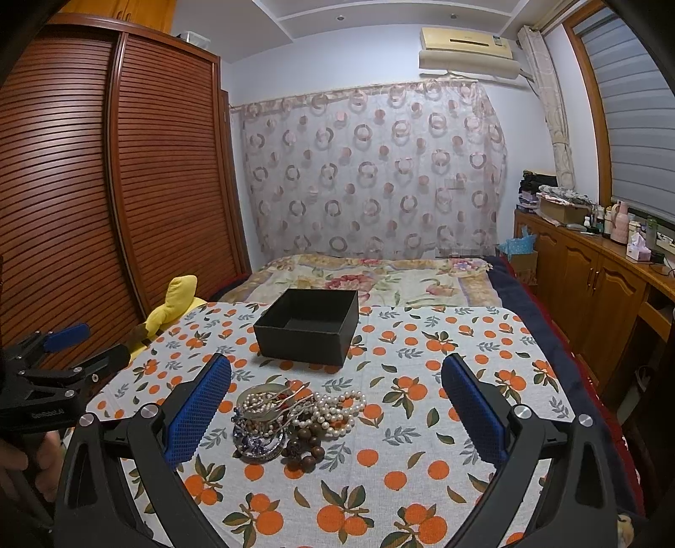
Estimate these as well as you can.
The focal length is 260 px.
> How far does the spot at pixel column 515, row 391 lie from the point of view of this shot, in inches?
approx. 9.7 inches
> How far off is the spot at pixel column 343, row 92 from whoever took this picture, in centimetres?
approx. 173.9 centimetres
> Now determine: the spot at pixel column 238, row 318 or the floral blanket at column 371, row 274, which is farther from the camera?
the floral blanket at column 371, row 274
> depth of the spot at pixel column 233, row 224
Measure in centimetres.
approx. 141.0 centimetres
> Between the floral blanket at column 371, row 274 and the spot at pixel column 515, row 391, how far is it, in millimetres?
approx. 1143 millimetres
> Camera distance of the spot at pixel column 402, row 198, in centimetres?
approx. 200.7 centimetres
